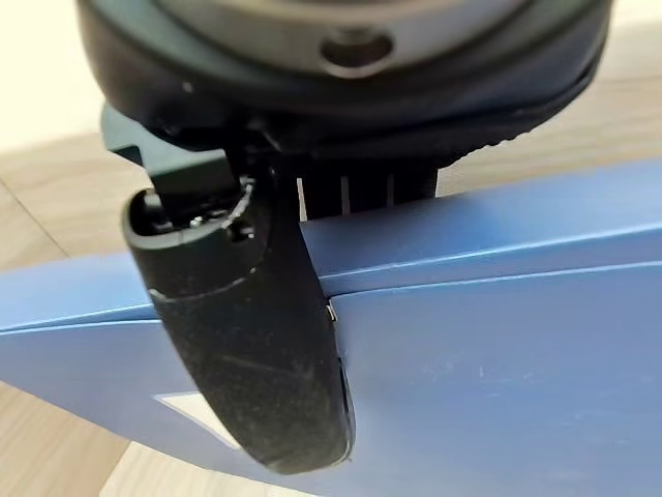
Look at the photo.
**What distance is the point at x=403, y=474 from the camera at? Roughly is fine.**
Around 0.15 metres.

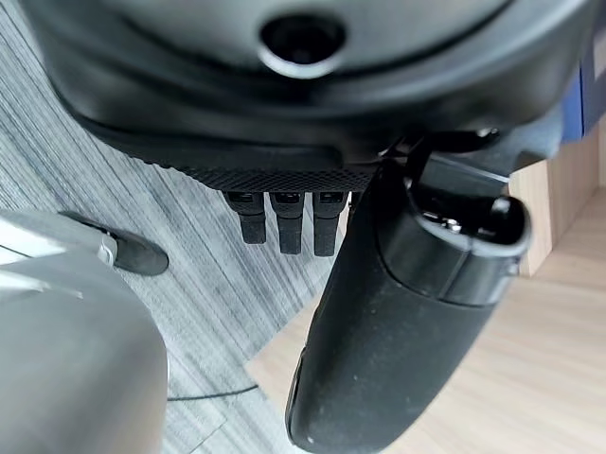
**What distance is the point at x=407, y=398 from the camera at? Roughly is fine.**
Around 0.06 metres.

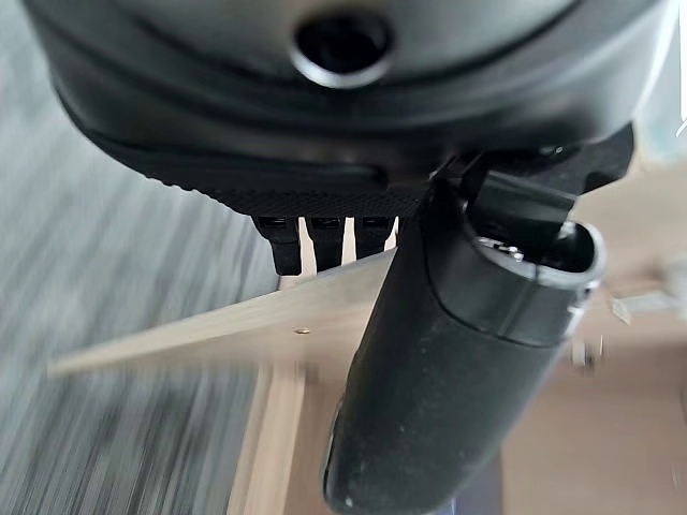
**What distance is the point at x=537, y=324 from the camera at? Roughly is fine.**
Around 0.05 metres.

